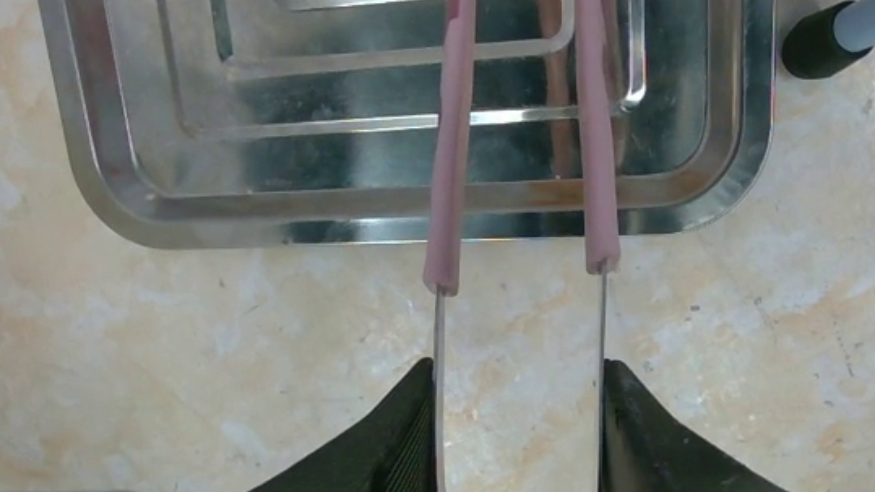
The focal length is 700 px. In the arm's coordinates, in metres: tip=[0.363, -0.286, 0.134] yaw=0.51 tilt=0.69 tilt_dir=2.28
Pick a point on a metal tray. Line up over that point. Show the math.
Metal tray: pixel (244, 12)
Where the gripper would land: (571, 280)
Offset right in the picture: about -0.120 m
Offset up in the picture: about 0.097 m
Picture right, in the arm's axes = (cos(yaw), sin(yaw)) = (cos(0.51), sin(0.51)) = (0.873, 0.488)
Picture up, in the arm's axes = (-sin(yaw), cos(yaw)) = (-0.488, 0.873)
Move = offset right * picture right + offset up * picture up = -0.120 * (0.873, 0.488) + 0.097 * (-0.488, 0.873) = (-0.152, 0.026) m
Goal = tip + move = (0.363, -0.286) + (-0.152, 0.026) = (0.211, -0.260) m
Length of the move = sqrt((-0.152)^2 + 0.026^2) = 0.154 m
Lined up to begin with (within 0.02 m)? 0.154 >= 0.02, so no
